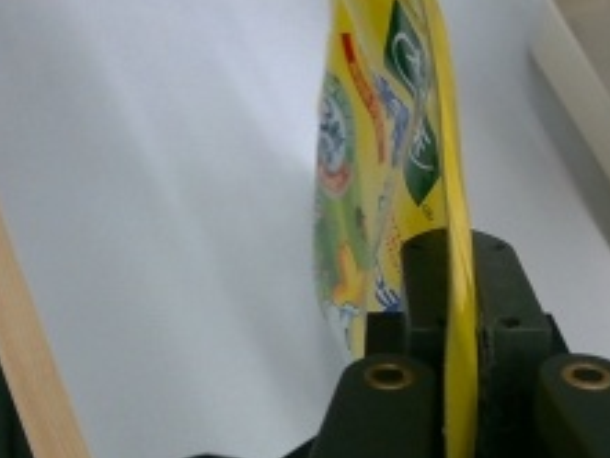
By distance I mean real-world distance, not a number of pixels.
[INFO] pixel (x=89, y=15) → pixel (x=567, y=175) length: 26.8 cm
[INFO] farther item, pixel (x=197, y=282) vs pixel (x=89, y=15): Pixel (x=89, y=15)
[INFO] d(pixel (x=197, y=282), pixel (x=95, y=310)): 4.6 cm
